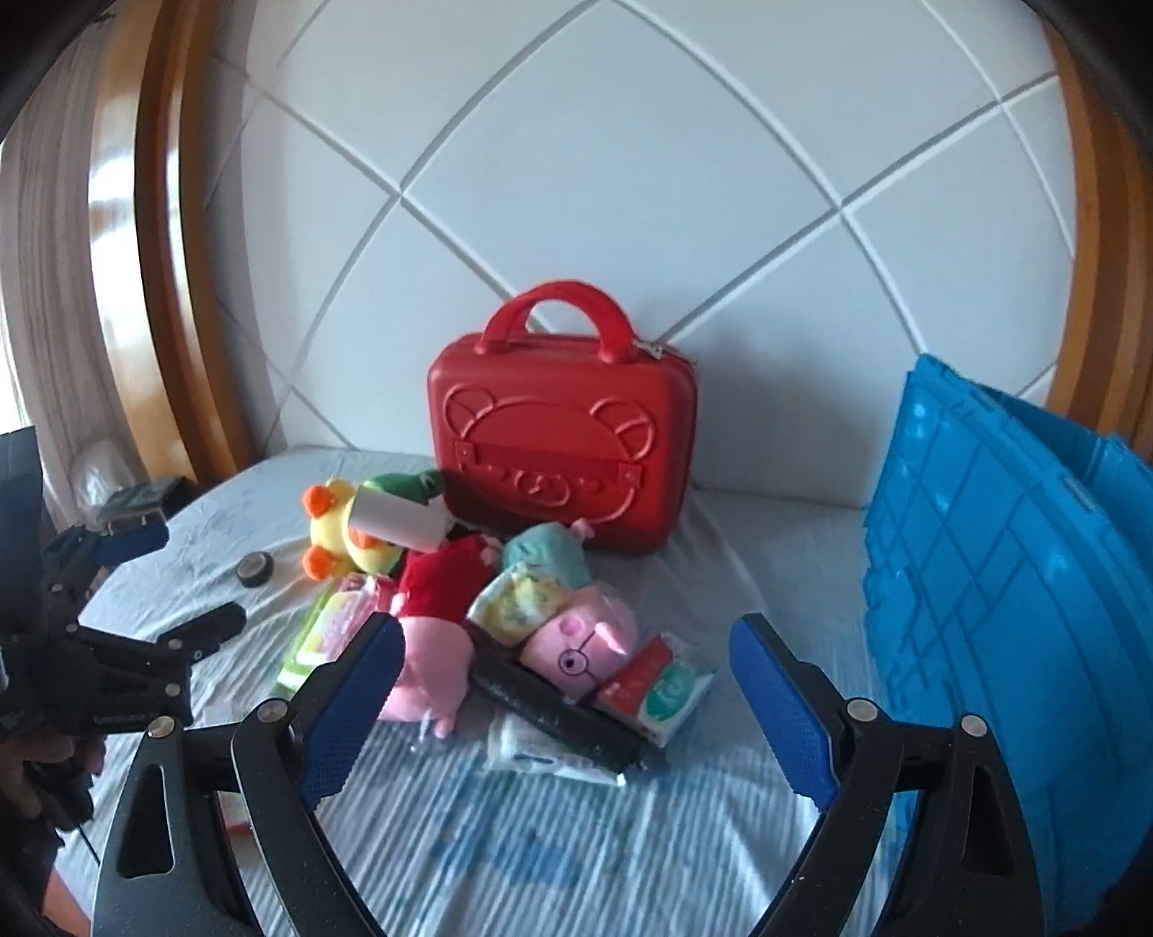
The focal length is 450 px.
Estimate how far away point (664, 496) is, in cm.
46.5
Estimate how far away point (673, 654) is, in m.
0.392
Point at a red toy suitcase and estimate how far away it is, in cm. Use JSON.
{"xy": [546, 427], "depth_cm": 45.0}
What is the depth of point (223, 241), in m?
0.562
